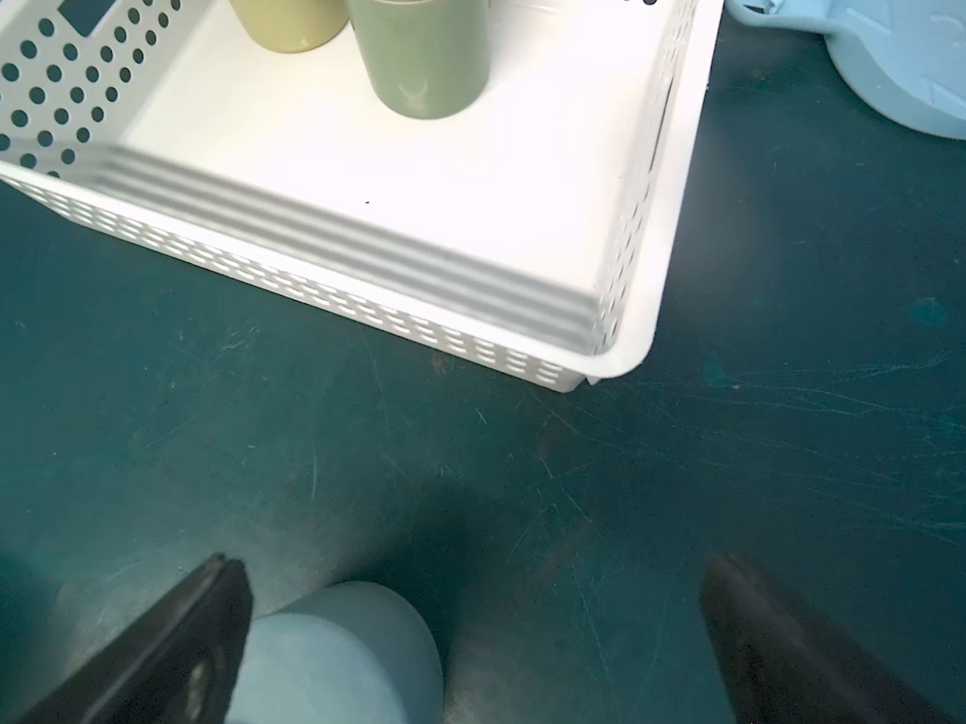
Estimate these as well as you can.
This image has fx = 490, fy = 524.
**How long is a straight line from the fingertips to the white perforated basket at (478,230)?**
8.6 in

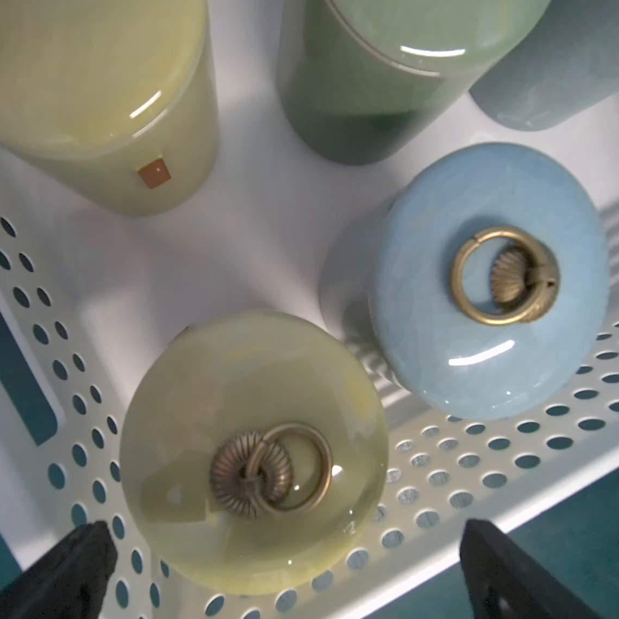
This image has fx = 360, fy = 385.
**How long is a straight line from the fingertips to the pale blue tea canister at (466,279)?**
3.1 in

